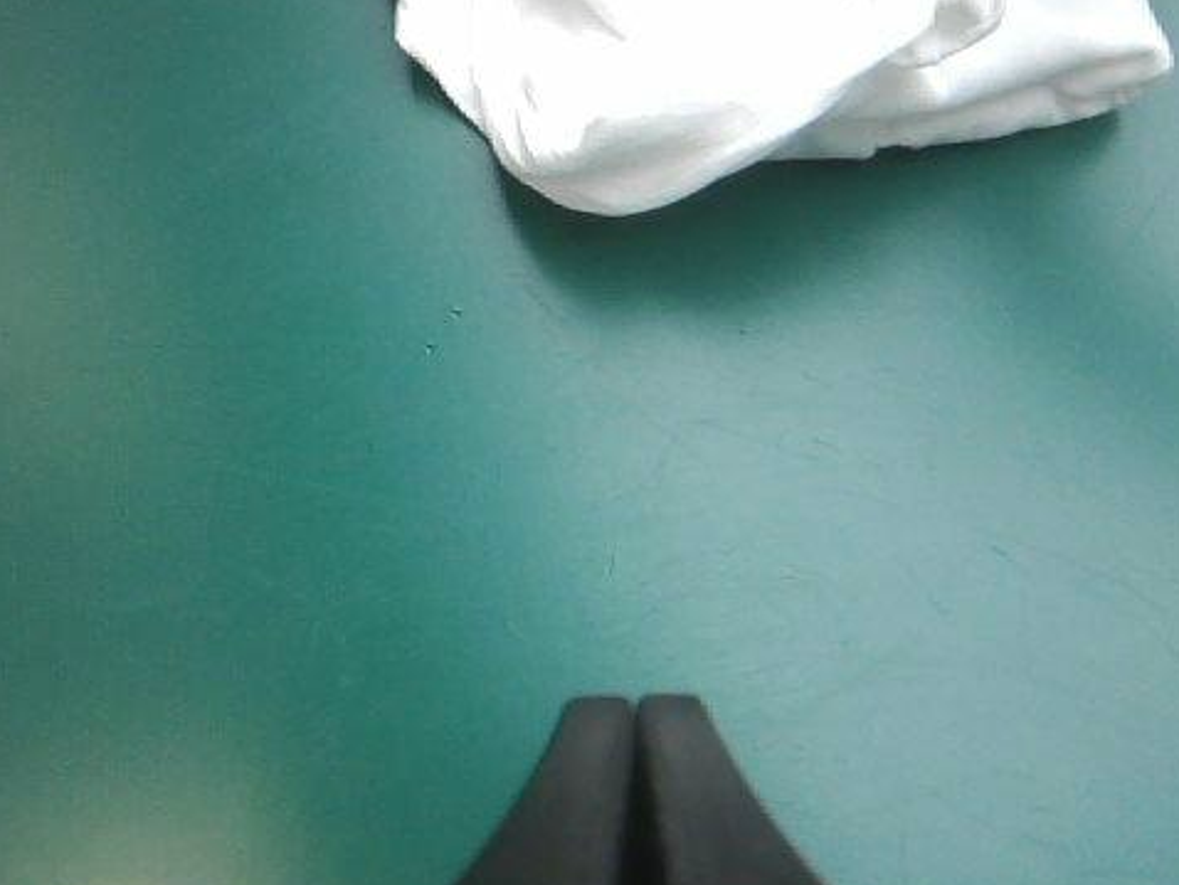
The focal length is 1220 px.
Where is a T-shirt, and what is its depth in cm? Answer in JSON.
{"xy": [765, 40], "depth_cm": 37.2}
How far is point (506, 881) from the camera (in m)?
0.083
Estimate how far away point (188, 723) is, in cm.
34.6
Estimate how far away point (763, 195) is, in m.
0.383
